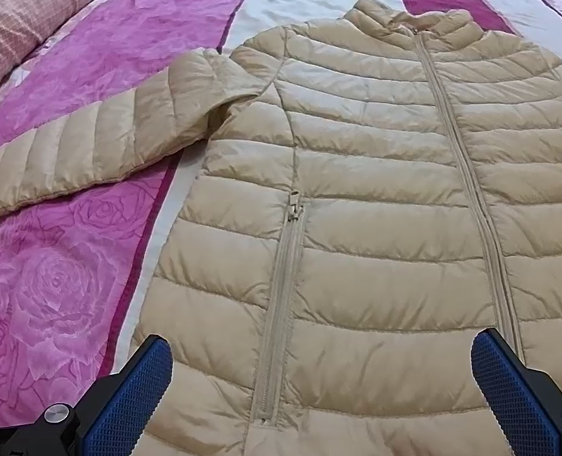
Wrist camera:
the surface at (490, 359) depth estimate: 88 mm
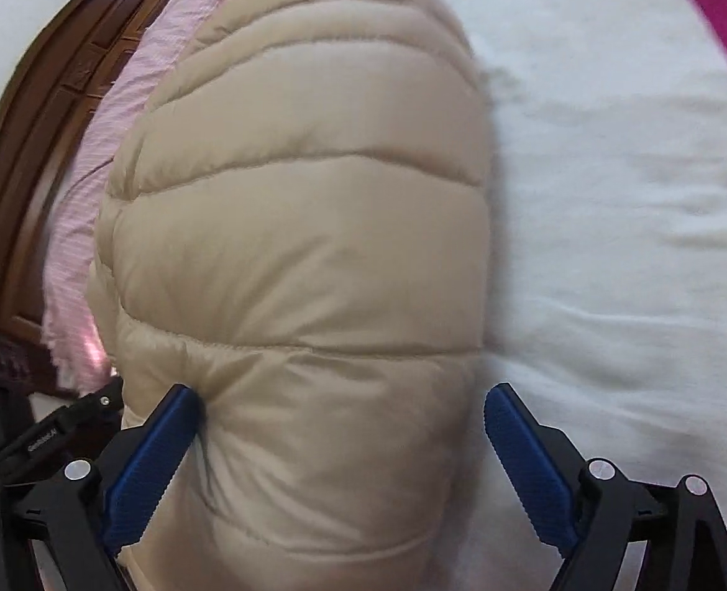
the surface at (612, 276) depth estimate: 95 mm
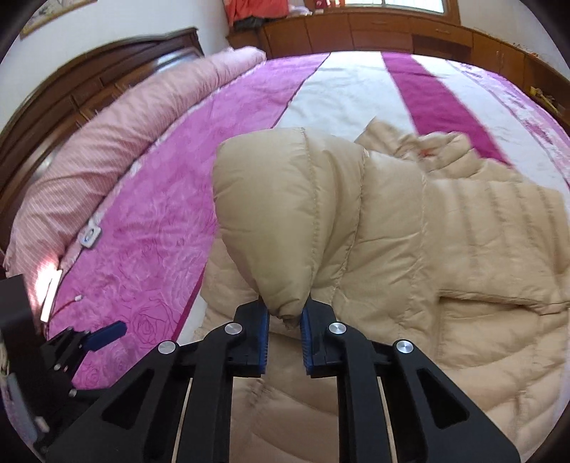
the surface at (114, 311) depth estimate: 241 mm
